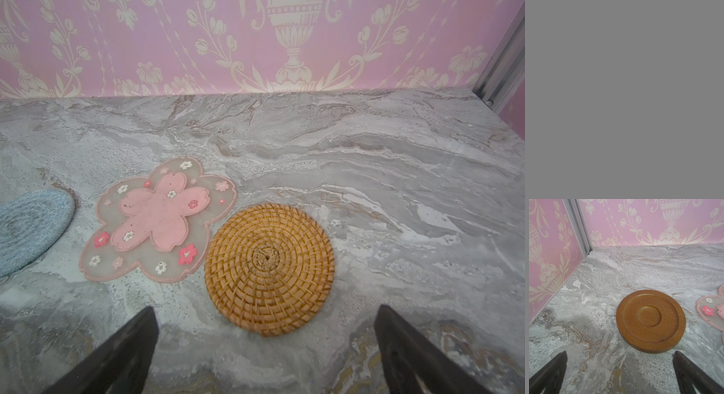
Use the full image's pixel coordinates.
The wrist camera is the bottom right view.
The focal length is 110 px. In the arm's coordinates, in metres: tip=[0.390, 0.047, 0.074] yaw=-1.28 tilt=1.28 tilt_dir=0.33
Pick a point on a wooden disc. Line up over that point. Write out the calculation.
Wooden disc: pixel (650, 320)
Spot straight below the gripper: (624, 377)
Gap right in the picture ≈ 0.047 m
Gap up in the picture ≈ 0.072 m
Picture right, in the arm's axes = (cos(yaw), sin(yaw)) = (cos(-1.28), sin(-1.28)) = (0.287, -0.958)
Picture up, in the arm's axes = (-sin(yaw), cos(yaw)) = (0.958, 0.287)
Move = gap right × picture right + gap up × picture up = 0.047 × (0.287, -0.958) + 0.072 × (0.958, 0.287) = (0.082, -0.024) m
Goal = tip + move = (0.390, 0.047) + (0.082, -0.024) = (0.472, 0.023) m
Distance to move = √(0.082² + (-0.024)²) = 0.085 m
Lined up already (within 0.02 m)? 0.085 ≥ 0.02, so no
